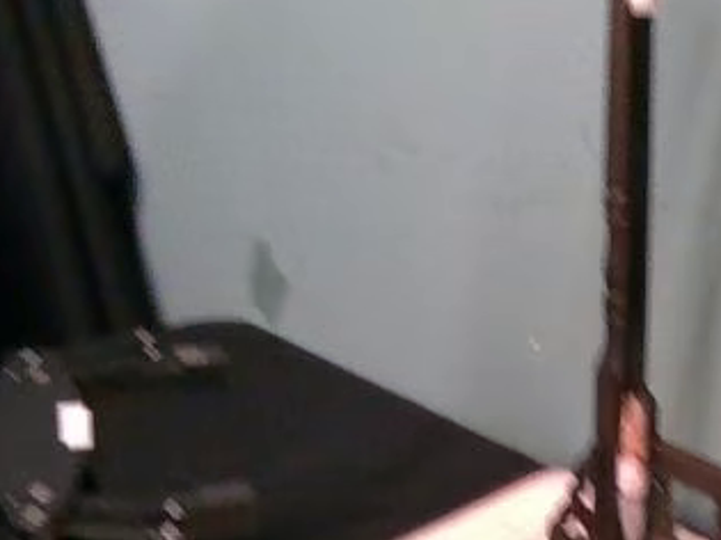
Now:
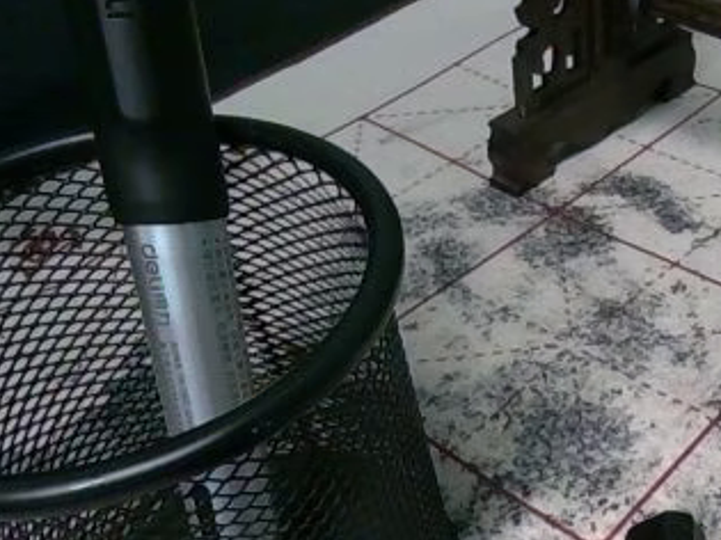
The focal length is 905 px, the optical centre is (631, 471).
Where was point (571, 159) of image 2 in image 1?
out of view
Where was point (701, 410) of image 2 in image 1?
out of view
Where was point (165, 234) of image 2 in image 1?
out of view
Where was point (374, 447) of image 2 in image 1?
out of view
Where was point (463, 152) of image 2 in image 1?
out of view
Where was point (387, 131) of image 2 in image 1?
out of view
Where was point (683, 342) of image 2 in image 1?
out of view
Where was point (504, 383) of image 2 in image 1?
out of view
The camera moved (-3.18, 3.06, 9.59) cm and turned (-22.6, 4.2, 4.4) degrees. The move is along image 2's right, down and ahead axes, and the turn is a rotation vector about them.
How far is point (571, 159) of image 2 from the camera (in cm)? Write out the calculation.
Same point in image 1: out of view, so can't triangulate
Estimated depth ≈ 32.5 cm
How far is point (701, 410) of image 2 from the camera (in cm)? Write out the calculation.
Same point in image 1: out of view, so can't triangulate
Estimated depth ≈ 24.4 cm
